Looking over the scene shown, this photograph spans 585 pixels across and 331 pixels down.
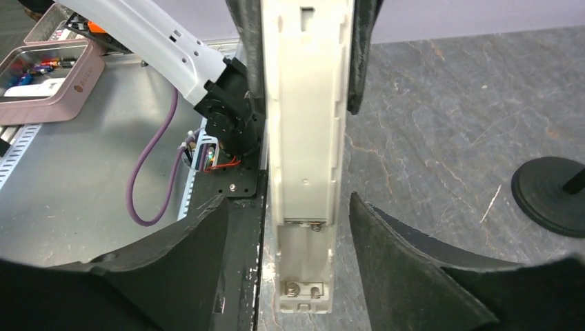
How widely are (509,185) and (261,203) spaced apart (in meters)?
0.35

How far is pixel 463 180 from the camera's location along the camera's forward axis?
1.403 feet

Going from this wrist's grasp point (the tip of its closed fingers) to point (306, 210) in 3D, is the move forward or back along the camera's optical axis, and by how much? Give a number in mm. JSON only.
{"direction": "back", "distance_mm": 23}

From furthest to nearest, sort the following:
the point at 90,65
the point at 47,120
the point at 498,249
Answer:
the point at 90,65
the point at 47,120
the point at 498,249

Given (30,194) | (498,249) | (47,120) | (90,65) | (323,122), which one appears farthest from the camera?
(90,65)

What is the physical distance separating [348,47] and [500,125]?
1.604ft

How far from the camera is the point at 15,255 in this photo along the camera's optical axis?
43.9 centimetres

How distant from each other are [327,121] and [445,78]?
0.53 metres

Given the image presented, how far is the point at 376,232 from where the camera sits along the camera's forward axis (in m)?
0.10

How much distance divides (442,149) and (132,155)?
51.8cm

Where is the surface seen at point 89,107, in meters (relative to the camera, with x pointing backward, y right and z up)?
(-0.608, -0.415, 0.119)

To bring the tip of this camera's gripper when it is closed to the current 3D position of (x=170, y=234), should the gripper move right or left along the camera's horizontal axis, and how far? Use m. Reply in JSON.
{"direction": "left", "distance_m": 0.036}

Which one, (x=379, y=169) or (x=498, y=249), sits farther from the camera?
(x=379, y=169)

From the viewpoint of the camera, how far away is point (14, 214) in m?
0.48

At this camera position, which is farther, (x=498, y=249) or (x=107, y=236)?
(x=107, y=236)

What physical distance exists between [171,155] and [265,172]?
0.570 ft

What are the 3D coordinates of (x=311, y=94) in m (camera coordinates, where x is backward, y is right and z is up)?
(-0.104, 0.007, 0.025)

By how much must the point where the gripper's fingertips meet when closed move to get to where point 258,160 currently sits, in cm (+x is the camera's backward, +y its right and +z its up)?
(-32.6, -5.1, 2.6)

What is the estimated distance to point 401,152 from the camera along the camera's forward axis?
1.529ft

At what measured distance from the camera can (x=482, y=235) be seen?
0.38 m

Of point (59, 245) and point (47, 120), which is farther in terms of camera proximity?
point (47, 120)

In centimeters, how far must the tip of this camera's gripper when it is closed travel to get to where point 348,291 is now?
26.4

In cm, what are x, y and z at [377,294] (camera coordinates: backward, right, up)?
(-10.4, 3.0, -4.5)

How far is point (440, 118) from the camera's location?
1.619 feet

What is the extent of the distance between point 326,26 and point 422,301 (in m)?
0.08

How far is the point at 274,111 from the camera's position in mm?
107

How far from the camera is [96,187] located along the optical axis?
1.619 ft
